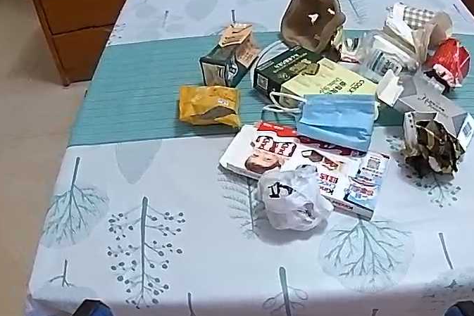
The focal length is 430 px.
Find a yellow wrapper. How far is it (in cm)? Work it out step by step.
Pixel: (209, 105)
Opposite edges: (178, 106), (238, 106)
Apparent size = 238 - 178 = 60 px
Physical size ~ 7.4 cm
Depth = focal length * physical size / apparent size = 430 * 7.4 / 60 = 53.0 cm
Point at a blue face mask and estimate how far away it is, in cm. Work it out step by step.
Pixel: (337, 122)
Opposite edges: (300, 112), (374, 125)
Apparent size = sqrt((374 - 300)**2 + (125 - 112)**2) = 75 px
Physical size ~ 8.7 cm
Depth = focal length * physical size / apparent size = 430 * 8.7 / 75 = 49.9 cm
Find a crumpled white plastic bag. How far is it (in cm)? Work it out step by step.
Pixel: (295, 198)
Opposite edges: (281, 168), (306, 231)
Apparent size = sqrt((306 - 281)**2 + (231 - 168)**2) = 68 px
Physical size ~ 6.7 cm
Depth = focal length * physical size / apparent size = 430 * 6.7 / 68 = 42.4 cm
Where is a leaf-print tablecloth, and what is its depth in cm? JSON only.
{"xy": [162, 245], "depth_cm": 42.8}
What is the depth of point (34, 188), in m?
1.329
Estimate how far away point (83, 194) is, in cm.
47.0
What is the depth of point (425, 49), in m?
0.572
